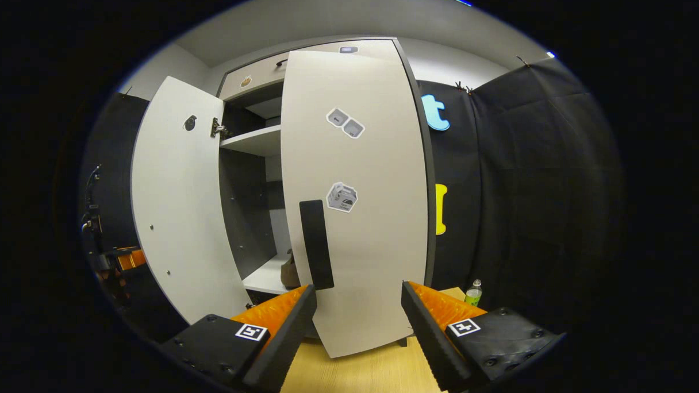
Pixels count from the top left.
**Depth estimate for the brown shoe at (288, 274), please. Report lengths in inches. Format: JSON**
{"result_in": 16.3}

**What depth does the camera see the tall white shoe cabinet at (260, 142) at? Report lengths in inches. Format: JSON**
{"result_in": 17.8}

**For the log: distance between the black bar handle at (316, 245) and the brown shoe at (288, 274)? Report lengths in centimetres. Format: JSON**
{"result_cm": 19.4}

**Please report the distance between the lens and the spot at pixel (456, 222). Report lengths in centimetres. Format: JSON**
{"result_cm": 97.0}

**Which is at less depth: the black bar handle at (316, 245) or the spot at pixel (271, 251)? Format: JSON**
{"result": "black bar handle at (316, 245)"}

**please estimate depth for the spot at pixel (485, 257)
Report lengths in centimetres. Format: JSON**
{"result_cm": 88.7}

